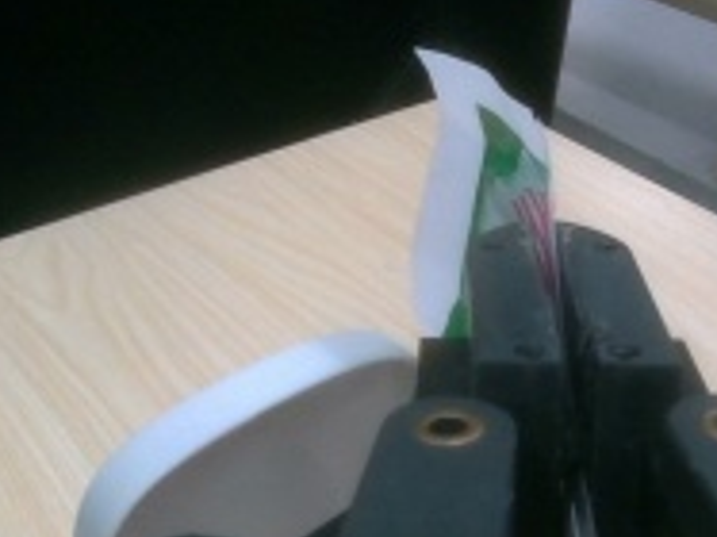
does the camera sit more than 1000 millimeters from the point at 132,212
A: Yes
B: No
B
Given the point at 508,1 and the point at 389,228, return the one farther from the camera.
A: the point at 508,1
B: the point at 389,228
A
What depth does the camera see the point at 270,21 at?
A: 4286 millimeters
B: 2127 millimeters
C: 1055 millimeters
C
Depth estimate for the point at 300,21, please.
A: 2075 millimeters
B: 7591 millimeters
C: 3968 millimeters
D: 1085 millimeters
D
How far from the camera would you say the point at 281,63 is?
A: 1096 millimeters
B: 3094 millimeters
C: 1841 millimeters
A
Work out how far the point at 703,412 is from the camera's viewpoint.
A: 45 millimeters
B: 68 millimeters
B
